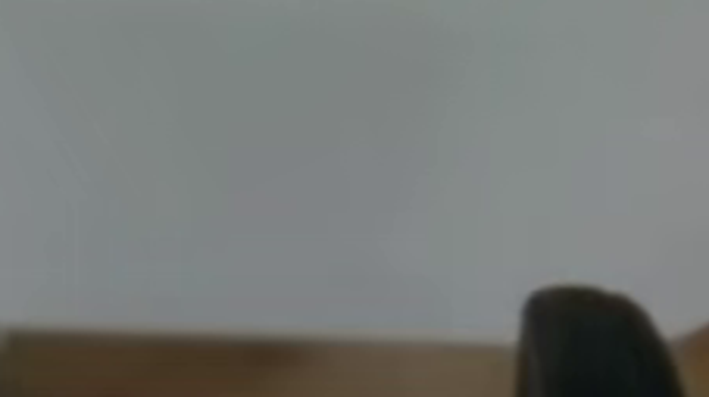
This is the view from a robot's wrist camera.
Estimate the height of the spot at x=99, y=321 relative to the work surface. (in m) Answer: 0.000
